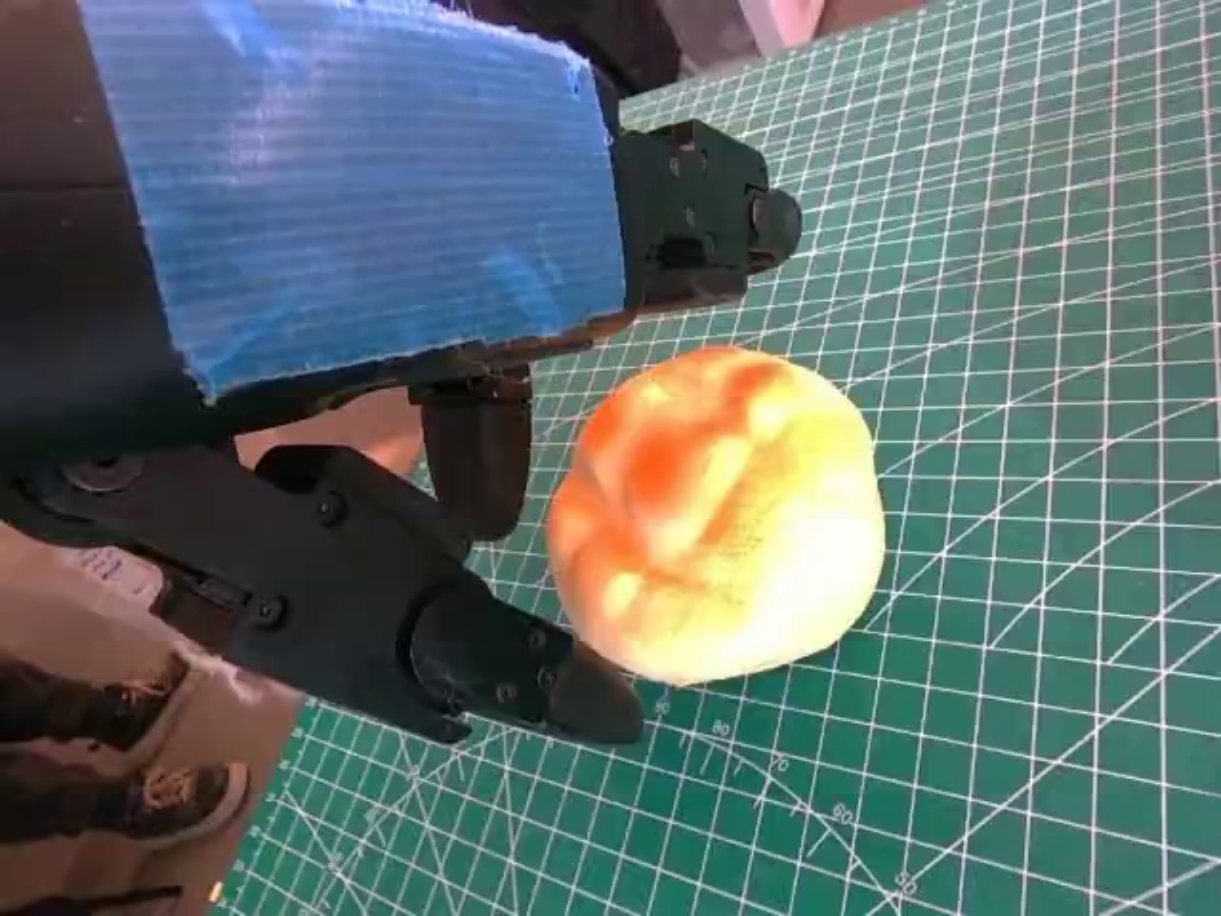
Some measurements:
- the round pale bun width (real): 71 millimetres
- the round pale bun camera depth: 148 millimetres
